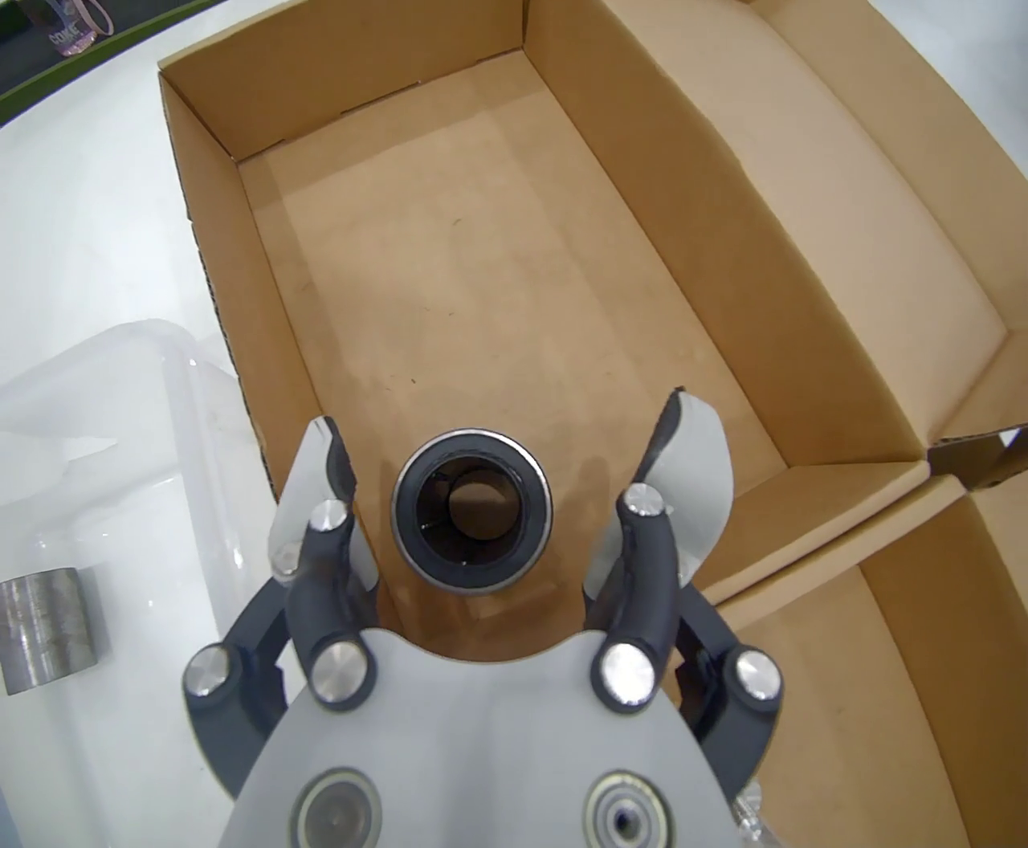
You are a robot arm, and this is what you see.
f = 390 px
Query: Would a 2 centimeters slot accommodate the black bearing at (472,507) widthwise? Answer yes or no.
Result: no
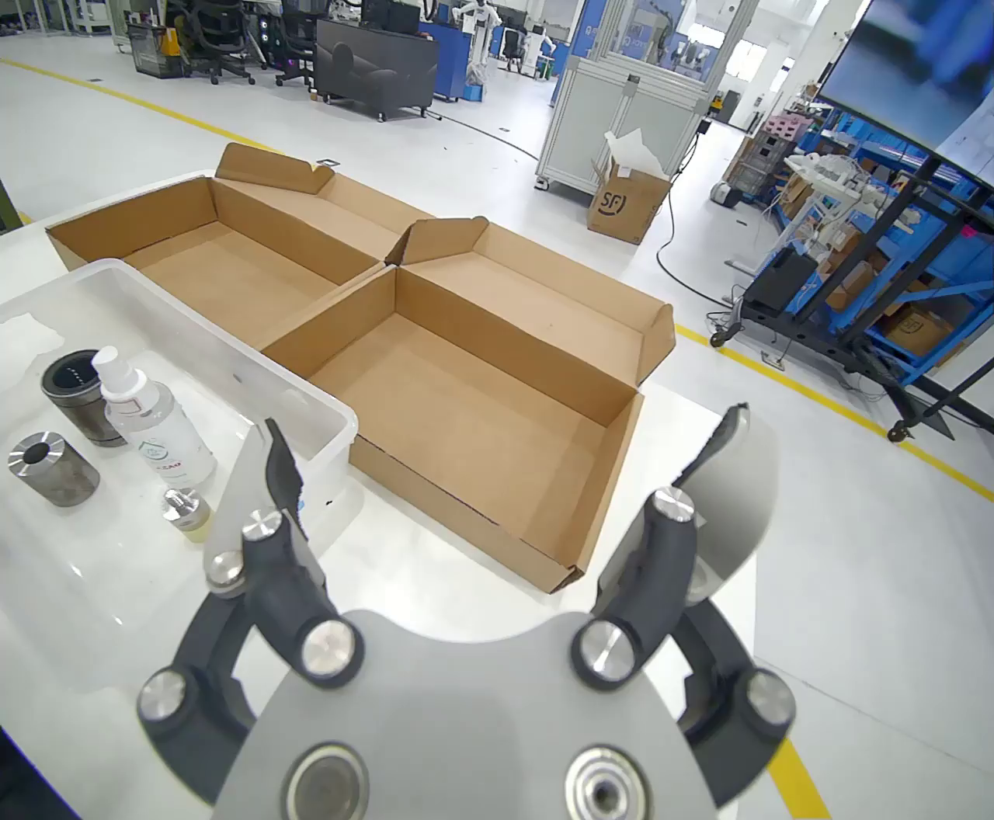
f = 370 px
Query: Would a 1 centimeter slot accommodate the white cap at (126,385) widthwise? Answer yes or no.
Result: no
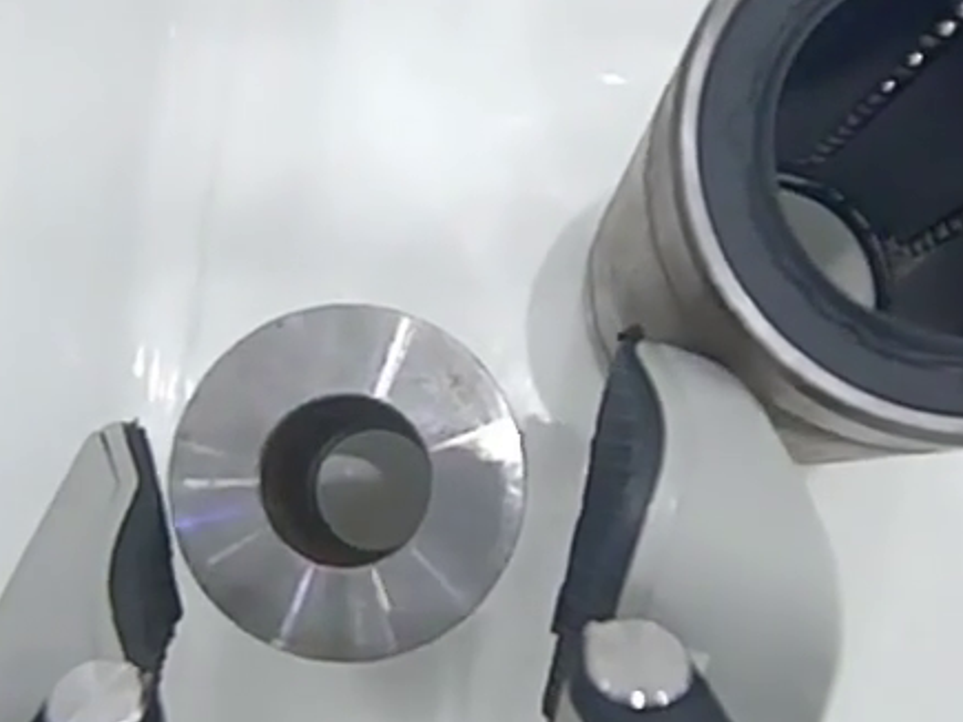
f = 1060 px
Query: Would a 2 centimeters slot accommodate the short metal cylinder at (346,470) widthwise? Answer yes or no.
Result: no
